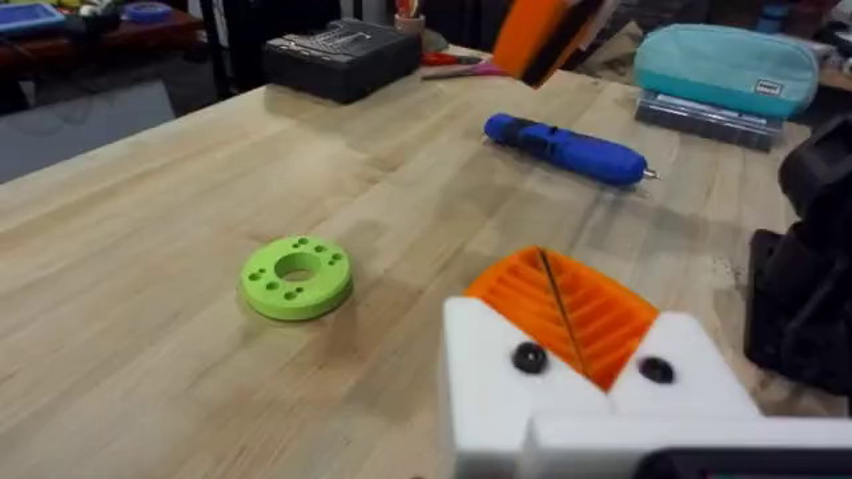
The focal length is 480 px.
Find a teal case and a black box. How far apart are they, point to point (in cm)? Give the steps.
Teal case: pixel (726, 67), depth: about 69.5 cm
Black box: pixel (338, 53), depth: about 73.0 cm
Difference in the image plane: about 56.3 cm
Depth difference = 73.0 - 69.5 = 3.5 cm
Total distance = sqrt(difference in the image plane^2 + depth difference^2) = sqrt(56.3^2 + 3.5^2) = 56.4 cm
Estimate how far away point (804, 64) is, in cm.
66.5
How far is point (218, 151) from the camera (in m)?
0.594
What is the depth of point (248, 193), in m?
0.526
